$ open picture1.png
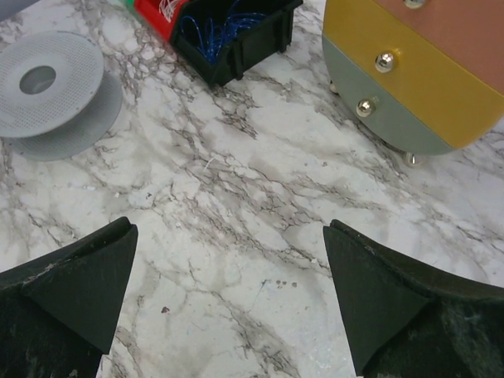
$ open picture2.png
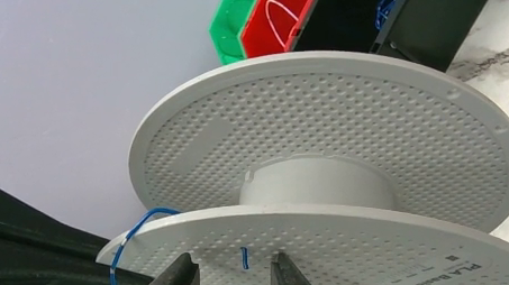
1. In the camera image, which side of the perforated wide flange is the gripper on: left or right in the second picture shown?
left
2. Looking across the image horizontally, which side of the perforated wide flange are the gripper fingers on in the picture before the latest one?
right
